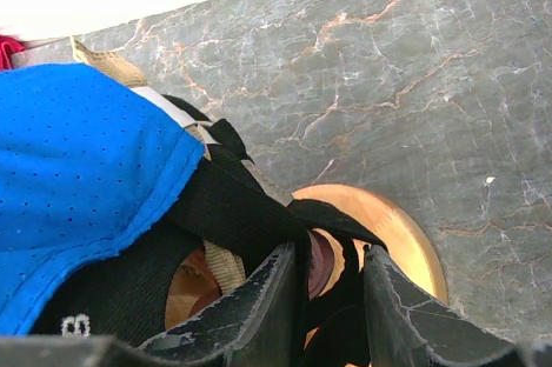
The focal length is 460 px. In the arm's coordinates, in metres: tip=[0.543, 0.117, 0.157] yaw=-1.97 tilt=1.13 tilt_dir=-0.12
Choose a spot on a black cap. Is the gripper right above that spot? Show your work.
Black cap: at (235, 207)
Going straight down, the gripper lands at: (334, 260)
Gap right in the picture ≈ -0.010 m
Gap up in the picture ≈ 0.013 m
Picture right, in the arm's axes = (cos(yaw), sin(yaw)) = (cos(-1.97), sin(-1.97)) = (-0.389, -0.921)
Picture up, in the arm's axes = (-sin(yaw), cos(yaw)) = (0.921, -0.389)
Move = gap right * picture right + gap up * picture up = -0.010 * (-0.389, -0.921) + 0.013 * (0.921, -0.389) = (0.016, 0.004) m
Target = tip + move = (0.543, 0.117) + (0.016, 0.004) = (0.559, 0.121) m
Length of the move = sqrt(0.016^2 + 0.004^2) = 0.016 m
Lined up (within 0.02 m)? 0.016 < 0.02, so yes
